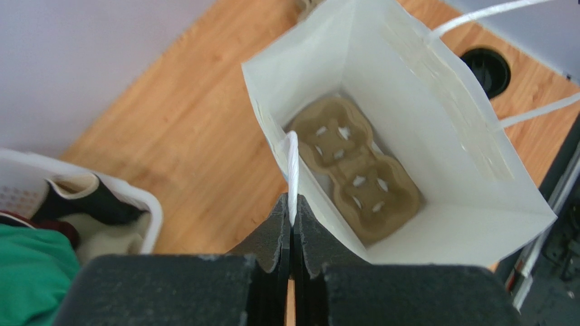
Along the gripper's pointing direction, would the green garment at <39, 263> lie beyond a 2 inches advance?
no
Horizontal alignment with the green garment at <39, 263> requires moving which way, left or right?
left
